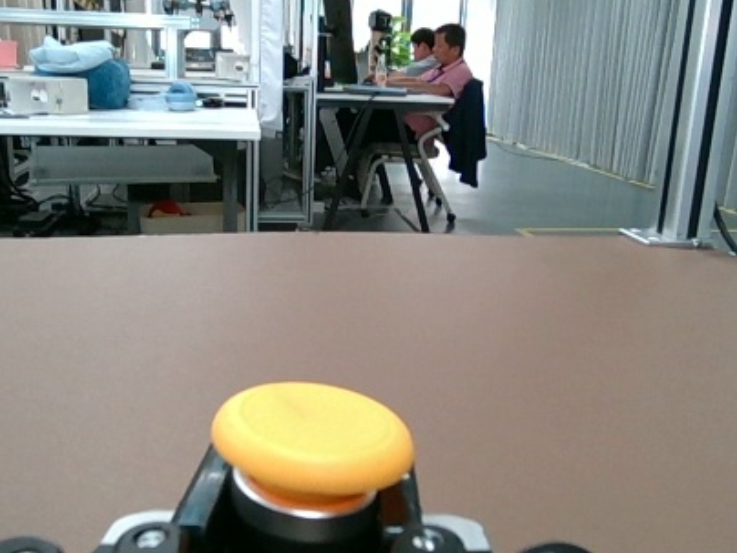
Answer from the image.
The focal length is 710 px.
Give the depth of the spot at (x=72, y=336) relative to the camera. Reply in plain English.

The range from the camera to the spot at (x=72, y=336) is 14.8 inches.

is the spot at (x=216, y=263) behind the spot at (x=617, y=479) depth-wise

yep

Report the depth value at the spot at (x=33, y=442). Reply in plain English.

The spot at (x=33, y=442) lies at roughly 10.9 inches from the camera.

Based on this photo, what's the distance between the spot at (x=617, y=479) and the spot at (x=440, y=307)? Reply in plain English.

Measured in 3D, the distance from the spot at (x=617, y=479) to the spot at (x=440, y=307) is 7.4 inches.

